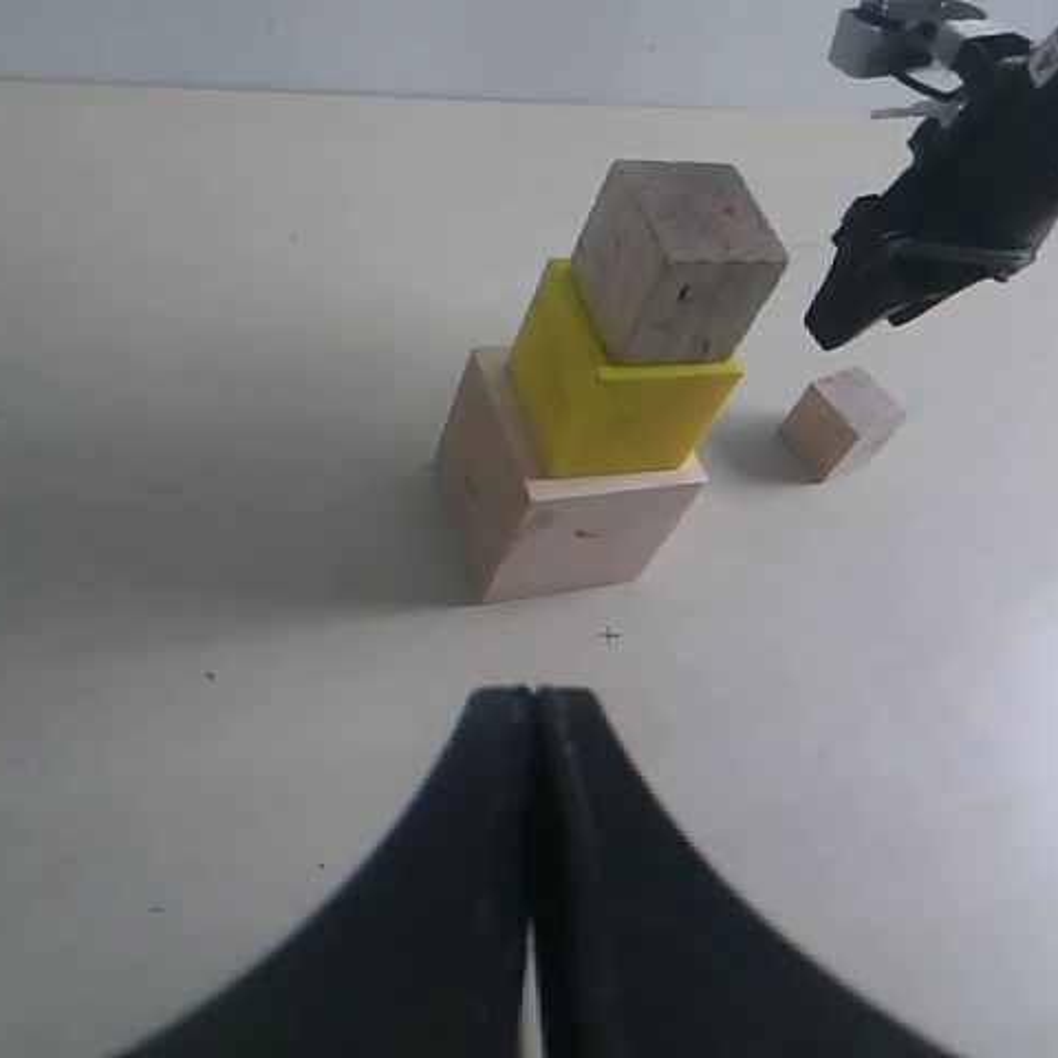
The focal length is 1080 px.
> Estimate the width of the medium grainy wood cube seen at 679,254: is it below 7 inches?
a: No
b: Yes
b: Yes
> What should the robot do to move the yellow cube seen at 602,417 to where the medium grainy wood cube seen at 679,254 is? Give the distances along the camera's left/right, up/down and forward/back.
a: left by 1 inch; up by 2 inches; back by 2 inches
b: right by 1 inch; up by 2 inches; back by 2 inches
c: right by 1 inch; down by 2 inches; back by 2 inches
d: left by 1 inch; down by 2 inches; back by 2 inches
b: right by 1 inch; up by 2 inches; back by 2 inches
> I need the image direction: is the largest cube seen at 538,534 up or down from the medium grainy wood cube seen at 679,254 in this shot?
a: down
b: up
a: down
